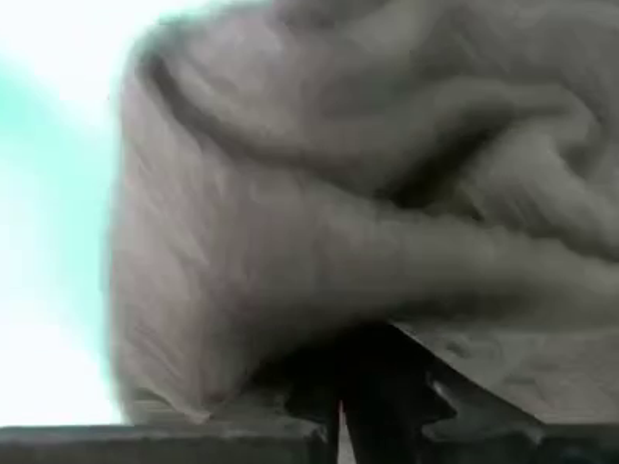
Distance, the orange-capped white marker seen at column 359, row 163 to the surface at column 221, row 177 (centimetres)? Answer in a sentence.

I don't see an orange-capped white marker.

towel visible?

yes

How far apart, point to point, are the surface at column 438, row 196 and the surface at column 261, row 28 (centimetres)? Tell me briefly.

roughly 5.5 cm

